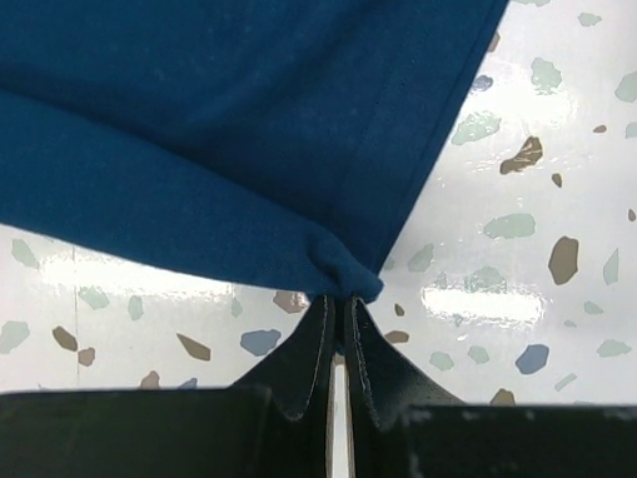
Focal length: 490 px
pixel 369,232 depth value:
21.0 centimetres
camera depth of pixel 338,254:
19.8 centimetres
pixel 109,292 minus pixel 313,308 depth:
9.3 centimetres
distance between pixel 338,254 and pixel 109,292:
10.8 centimetres
pixel 313,308 to pixel 369,232 dist:
8.3 centimetres
pixel 373,205 distance from viewpoint:
20.8 centimetres
depth reading for pixel 326,361:
9.9 centimetres
pixel 278,298 depth value:
21.8 centimetres
